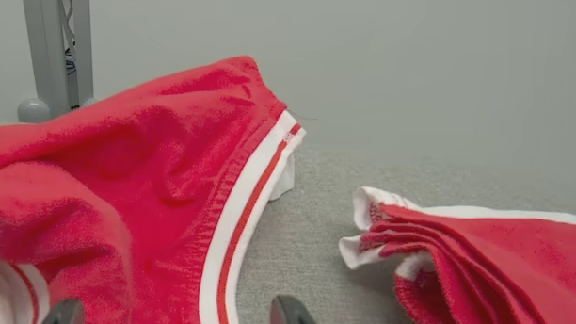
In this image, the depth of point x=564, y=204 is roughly 32.5 cm.
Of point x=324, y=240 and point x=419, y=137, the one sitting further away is point x=419, y=137.
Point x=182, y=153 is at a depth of 17.9 cm.
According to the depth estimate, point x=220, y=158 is 18.9 cm from the camera.
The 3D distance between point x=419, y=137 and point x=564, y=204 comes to 32.5 cm.
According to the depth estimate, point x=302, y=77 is 57.3 cm from the camera.
